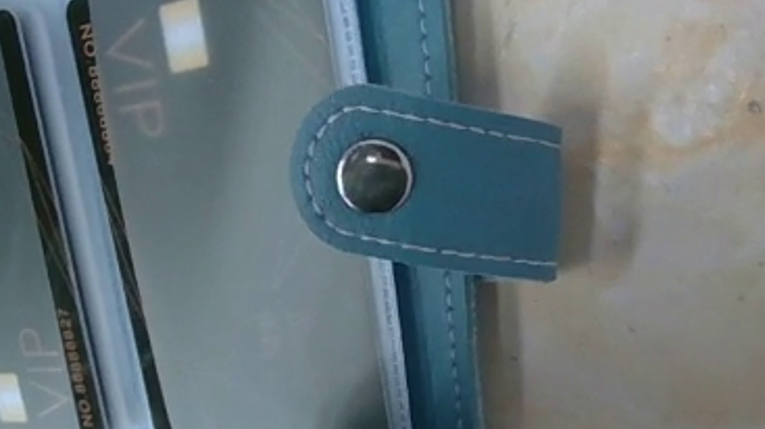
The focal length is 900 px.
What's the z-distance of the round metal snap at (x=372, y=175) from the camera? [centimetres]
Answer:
12.2 cm
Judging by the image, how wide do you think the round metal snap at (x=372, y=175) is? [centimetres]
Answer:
1.0 cm
